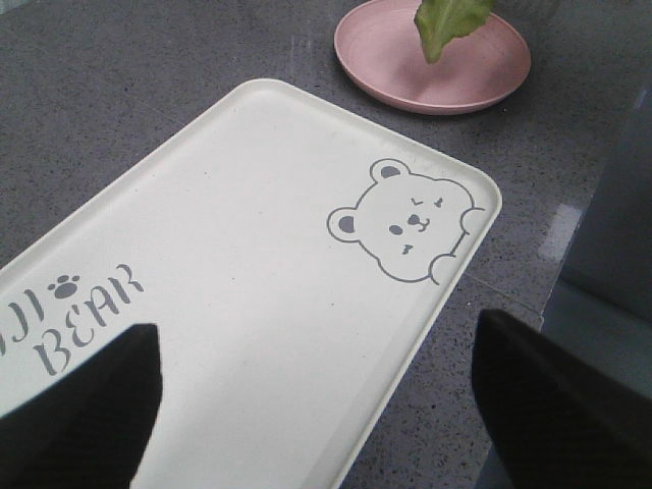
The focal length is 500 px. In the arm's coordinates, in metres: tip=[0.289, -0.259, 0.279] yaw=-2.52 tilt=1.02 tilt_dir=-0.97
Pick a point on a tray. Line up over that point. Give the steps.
Tray: at (256, 256)
Going straight down, the gripper lands: below the image
Error right in the image ≈ -0.032 m
Error up in the image ≈ 0.160 m
Image right, in the arm's axes = (cos(yaw), sin(yaw)) = (cos(-2.52), sin(-2.52)) = (-0.813, -0.582)
Image up, in the arm's axes = (-sin(yaw), cos(yaw)) = (0.582, -0.813)
Move = error right × image right + error up × image up = -0.032 × (-0.813, -0.582) + 0.160 × (0.582, -0.813) = (0.119, -0.111) m
New position = tip + move = (0.289, -0.259) + (0.119, -0.111) = (0.408, -0.370) m
Distance to move = √(0.119² + (-0.111)²) = 0.163 m
Already lined up (within 0.02 m)? 0.163 ≥ 0.02, so no
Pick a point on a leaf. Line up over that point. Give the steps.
Leaf: at (449, 21)
Going straight down, the gripper lands: below the image
Error right in the image ≈ 0.120 m
Error up in the image ≈ 0.338 m
Image right, in the arm's axes = (cos(yaw), sin(yaw)) = (cos(-2.52), sin(-2.52)) = (-0.813, -0.582)
Image up, in the arm's axes = (-sin(yaw), cos(yaw)) = (0.582, -0.813)
Move = error right × image right + error up × image up = 0.120 × (-0.813, -0.582) + 0.338 × (0.582, -0.813) = (0.099, -0.345) m
New position = tip + move = (0.289, -0.259) + (0.099, -0.345) = (0.388, -0.604) m
Distance to move = √(0.099² + (-0.345)²) = 0.359 m
Already lined up (within 0.02 m)? 0.359 ≥ 0.02, so no
